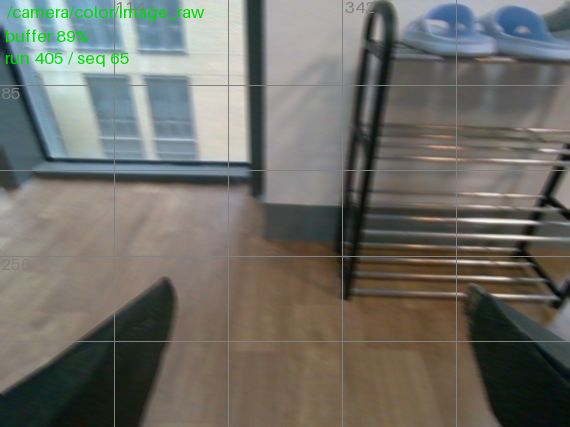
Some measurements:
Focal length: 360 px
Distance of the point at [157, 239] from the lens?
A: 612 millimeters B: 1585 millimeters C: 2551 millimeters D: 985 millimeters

D: 985 millimeters

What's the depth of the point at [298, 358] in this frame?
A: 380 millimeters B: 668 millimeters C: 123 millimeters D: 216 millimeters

B: 668 millimeters

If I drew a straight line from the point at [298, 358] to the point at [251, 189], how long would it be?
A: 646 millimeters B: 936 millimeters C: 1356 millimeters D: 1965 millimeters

A: 646 millimeters

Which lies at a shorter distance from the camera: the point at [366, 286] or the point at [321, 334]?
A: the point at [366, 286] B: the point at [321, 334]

B: the point at [321, 334]

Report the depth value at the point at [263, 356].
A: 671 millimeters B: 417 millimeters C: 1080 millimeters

A: 671 millimeters

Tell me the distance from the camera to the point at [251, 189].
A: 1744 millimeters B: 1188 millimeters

B: 1188 millimeters

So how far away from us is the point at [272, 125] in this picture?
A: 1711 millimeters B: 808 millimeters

B: 808 millimeters

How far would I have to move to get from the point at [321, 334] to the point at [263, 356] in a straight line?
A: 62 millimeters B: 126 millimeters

B: 126 millimeters

